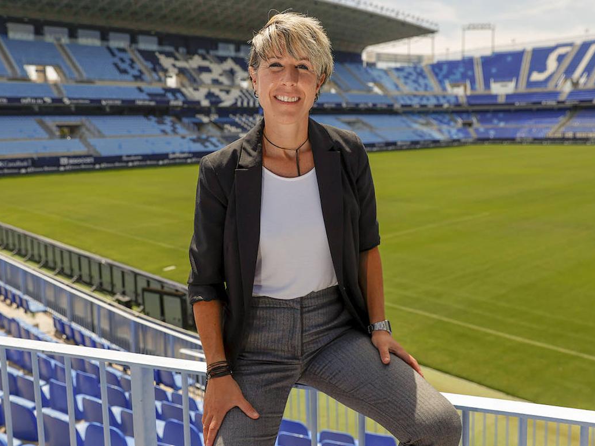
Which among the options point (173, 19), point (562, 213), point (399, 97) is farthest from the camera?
point (399, 97)

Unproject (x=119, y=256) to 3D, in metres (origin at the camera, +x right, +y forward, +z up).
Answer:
(-5.00, 16.17, -0.94)

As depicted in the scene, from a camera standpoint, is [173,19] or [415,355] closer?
[415,355]

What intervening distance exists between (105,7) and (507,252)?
151 feet

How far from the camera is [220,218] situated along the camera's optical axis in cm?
251

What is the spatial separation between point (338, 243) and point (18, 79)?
51.1m

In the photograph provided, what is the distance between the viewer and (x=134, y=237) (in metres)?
18.5

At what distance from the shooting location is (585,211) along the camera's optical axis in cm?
2114

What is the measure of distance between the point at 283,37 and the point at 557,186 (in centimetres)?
2852

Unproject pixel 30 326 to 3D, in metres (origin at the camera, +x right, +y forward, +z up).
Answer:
(-3.74, 8.08, -1.46)

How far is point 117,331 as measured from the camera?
8.35 metres

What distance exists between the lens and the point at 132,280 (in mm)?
11790

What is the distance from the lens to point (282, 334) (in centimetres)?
251

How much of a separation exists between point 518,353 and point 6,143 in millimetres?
40756

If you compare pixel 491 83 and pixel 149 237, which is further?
pixel 491 83

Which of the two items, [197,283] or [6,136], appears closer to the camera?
[197,283]

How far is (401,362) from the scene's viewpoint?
8.19ft

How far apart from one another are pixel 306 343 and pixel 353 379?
10.1 inches

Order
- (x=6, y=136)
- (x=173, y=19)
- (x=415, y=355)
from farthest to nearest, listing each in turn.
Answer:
(x=173, y=19), (x=6, y=136), (x=415, y=355)

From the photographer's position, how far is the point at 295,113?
2.51 m

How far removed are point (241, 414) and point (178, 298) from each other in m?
7.51

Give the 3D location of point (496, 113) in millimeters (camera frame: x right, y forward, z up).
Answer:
(26474, 76072, 14626)

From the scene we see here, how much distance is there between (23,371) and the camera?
6.71 m
